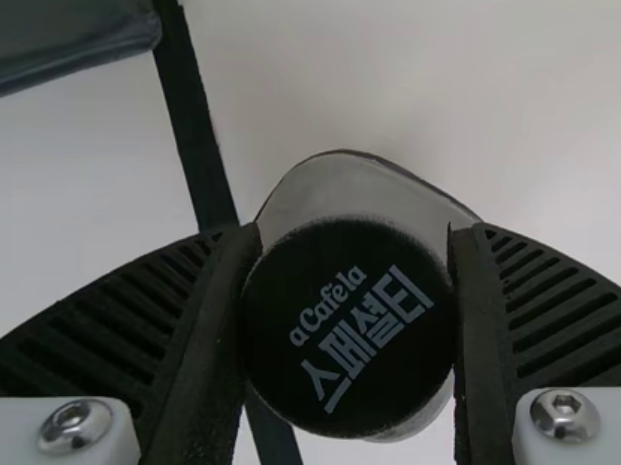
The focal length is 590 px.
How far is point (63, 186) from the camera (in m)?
0.277
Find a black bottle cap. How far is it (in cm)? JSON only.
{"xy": [347, 314], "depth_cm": 9.8}
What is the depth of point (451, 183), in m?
0.279
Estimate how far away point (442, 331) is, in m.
0.097
